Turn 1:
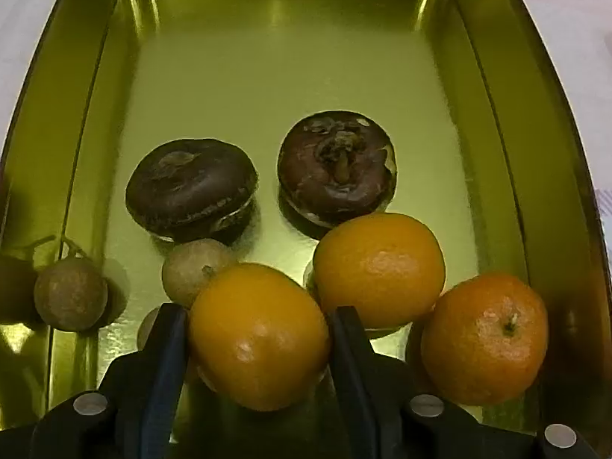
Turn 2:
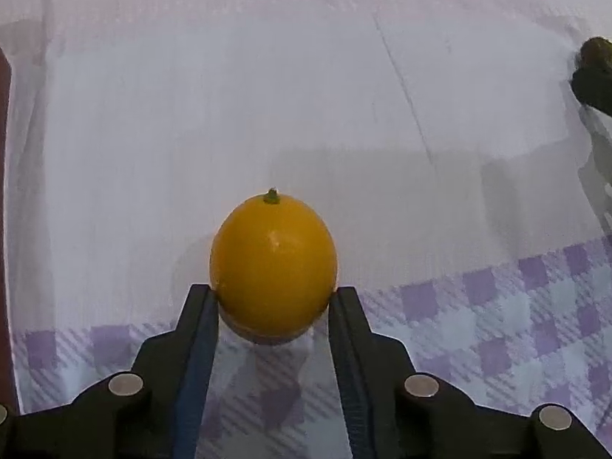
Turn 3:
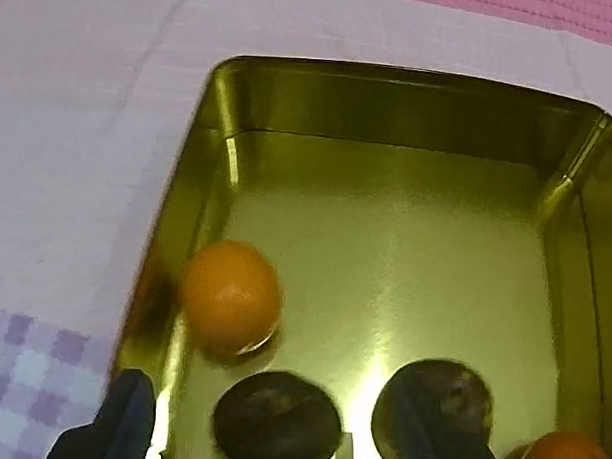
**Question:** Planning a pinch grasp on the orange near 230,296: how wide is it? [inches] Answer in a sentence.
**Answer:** That'd be about 1.4 inches.

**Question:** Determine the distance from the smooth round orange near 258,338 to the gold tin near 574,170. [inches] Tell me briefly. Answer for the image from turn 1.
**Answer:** Around 4.2 inches, point to point.

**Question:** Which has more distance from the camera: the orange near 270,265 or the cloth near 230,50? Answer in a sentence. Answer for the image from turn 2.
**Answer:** The cloth, it's more distant.

